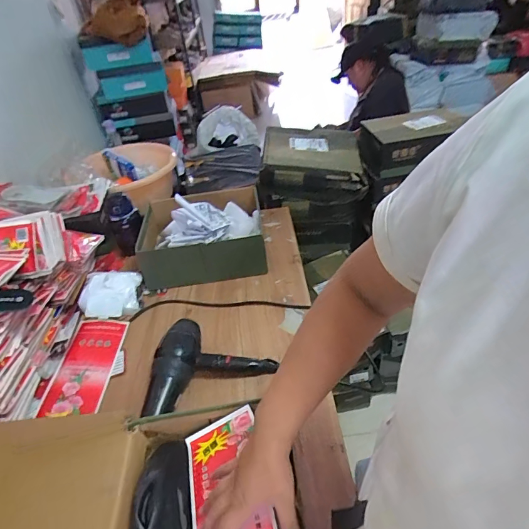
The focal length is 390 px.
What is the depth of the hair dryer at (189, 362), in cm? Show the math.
Endpoints: (140, 416), (279, 364)
True size ≈ 29.8 cm
Size in pixels = √((279 - 140)² + (416 - 364)²) = 148 px
Distance = focal length · true size / size in pixels = 390 · 29.8 / 148 = 78.5 cm
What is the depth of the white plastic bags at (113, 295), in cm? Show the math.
Endpoints: (77, 302), (139, 302)
True size ≈ 15.1 cm
Size in pixels = 139 - 77 = 62 px
Distance = focal length · true size / size in pixels = 390 · 15.1 / 62 = 95.0 cm
